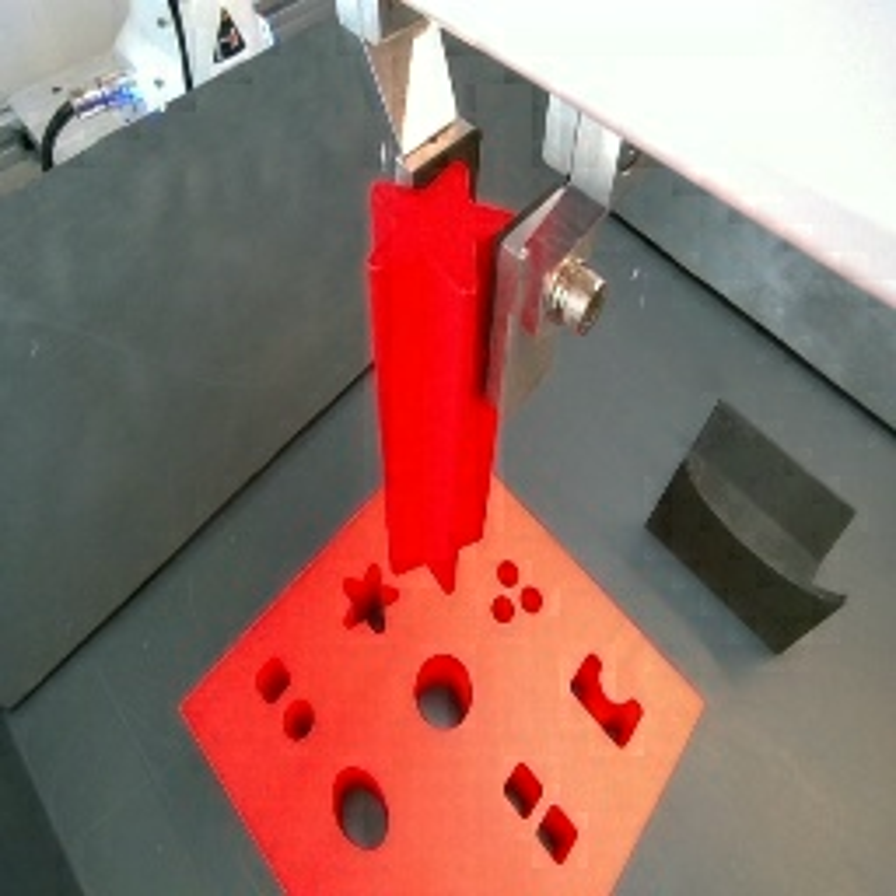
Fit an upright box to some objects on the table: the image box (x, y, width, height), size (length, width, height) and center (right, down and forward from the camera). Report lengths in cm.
- black curved block: [648, 402, 206, 249]; [11.8, 10.3, 6.4]; [23.7, 4.0, 42.5] cm

